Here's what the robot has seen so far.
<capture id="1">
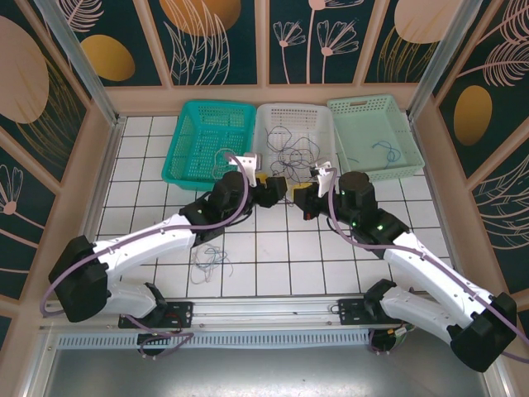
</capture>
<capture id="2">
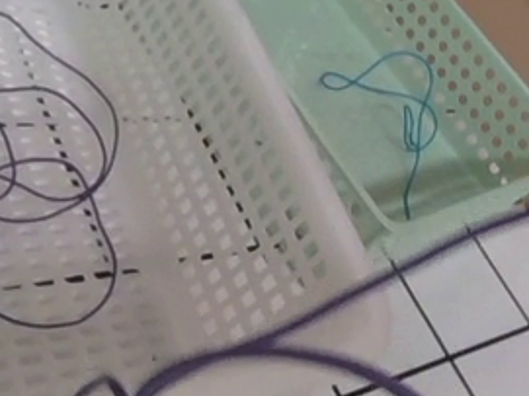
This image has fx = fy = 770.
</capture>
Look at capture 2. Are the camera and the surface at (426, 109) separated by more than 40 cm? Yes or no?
Yes
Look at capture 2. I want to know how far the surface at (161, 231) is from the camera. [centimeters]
Around 41.4 cm
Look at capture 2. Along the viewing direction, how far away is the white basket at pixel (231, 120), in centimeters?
Around 38.9 cm
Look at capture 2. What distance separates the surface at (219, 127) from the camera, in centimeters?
Around 39.5 cm
